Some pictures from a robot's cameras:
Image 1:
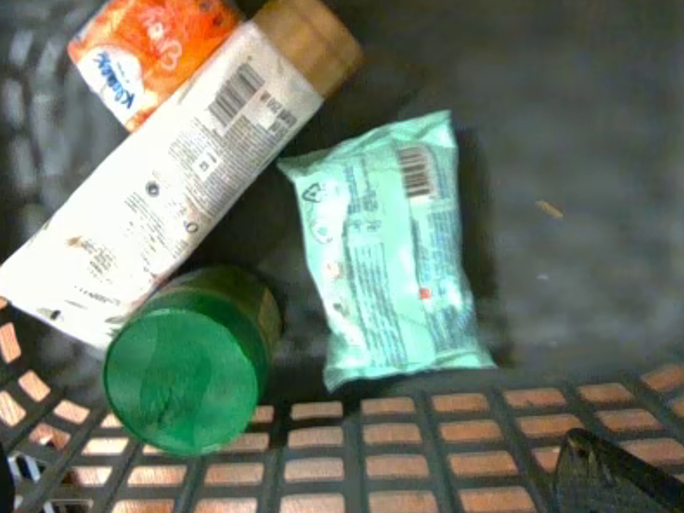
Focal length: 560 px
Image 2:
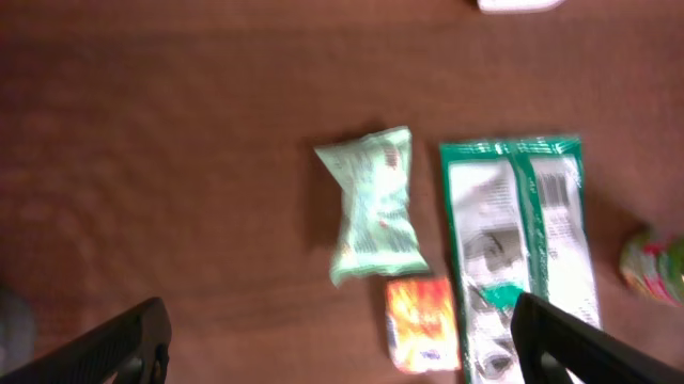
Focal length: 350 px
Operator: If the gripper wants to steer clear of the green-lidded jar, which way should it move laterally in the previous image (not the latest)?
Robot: Right
